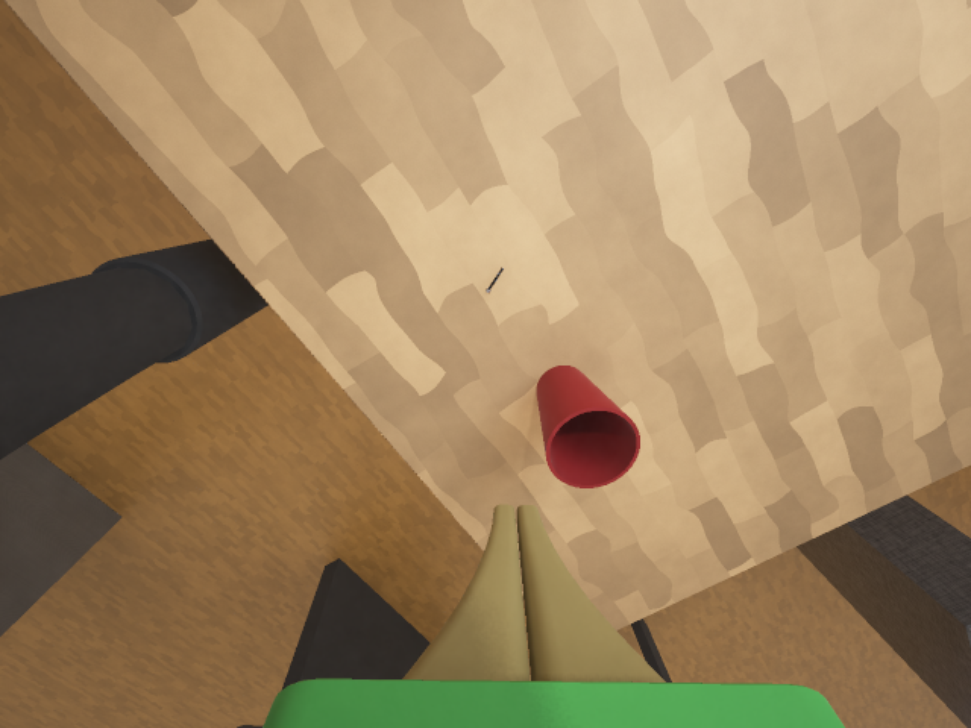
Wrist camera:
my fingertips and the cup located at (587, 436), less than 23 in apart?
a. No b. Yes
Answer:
b. Yes
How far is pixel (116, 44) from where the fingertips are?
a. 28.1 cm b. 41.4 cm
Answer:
b. 41.4 cm
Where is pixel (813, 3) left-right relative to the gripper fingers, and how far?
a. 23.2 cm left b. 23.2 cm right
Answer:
b. 23.2 cm right
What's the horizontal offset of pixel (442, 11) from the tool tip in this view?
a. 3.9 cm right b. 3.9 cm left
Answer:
b. 3.9 cm left
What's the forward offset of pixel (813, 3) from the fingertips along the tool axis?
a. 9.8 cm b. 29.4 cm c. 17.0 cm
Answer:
b. 29.4 cm
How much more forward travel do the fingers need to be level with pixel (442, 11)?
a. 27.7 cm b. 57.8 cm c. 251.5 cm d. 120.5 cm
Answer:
a. 27.7 cm
